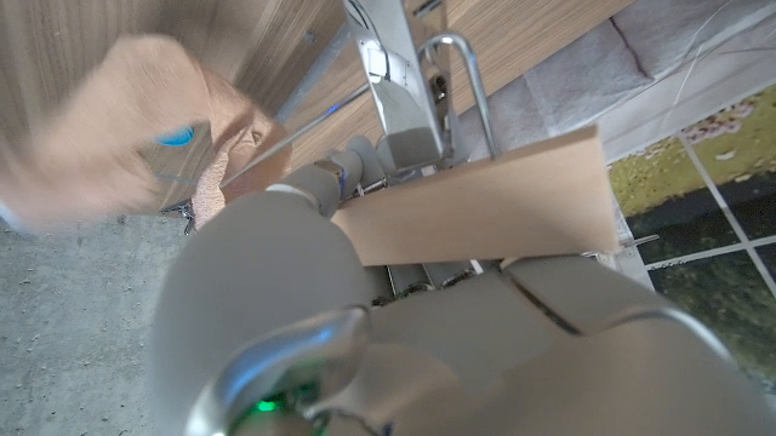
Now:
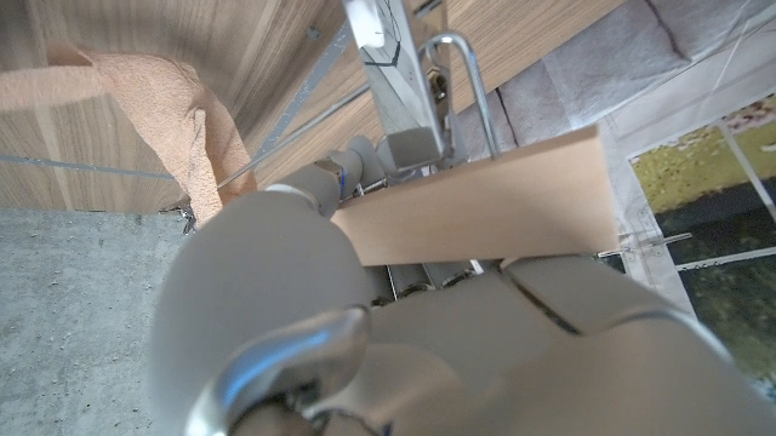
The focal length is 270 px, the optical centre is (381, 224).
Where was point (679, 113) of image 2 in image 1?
[645, 125]
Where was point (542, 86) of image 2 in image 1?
[523, 100]
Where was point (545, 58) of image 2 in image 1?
[525, 74]
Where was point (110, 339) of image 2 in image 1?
[83, 343]
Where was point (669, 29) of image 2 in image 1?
[635, 52]
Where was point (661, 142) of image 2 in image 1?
[630, 151]
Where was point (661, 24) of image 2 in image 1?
[627, 47]
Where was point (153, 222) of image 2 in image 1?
[136, 222]
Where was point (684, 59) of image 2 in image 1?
[648, 78]
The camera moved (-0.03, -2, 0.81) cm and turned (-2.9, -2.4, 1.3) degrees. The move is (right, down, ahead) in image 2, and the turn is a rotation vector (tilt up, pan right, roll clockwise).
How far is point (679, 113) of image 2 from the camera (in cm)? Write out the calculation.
Same point in image 1: (645, 125)
Lens distortion: small, but non-square pixels can throw off triangulation
Estimated depth ≈ 29.5 cm
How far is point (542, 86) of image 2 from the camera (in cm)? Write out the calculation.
Same point in image 1: (523, 100)
Lens distortion: small, but non-square pixels can throw off triangulation
Estimated depth ≈ 40.5 cm
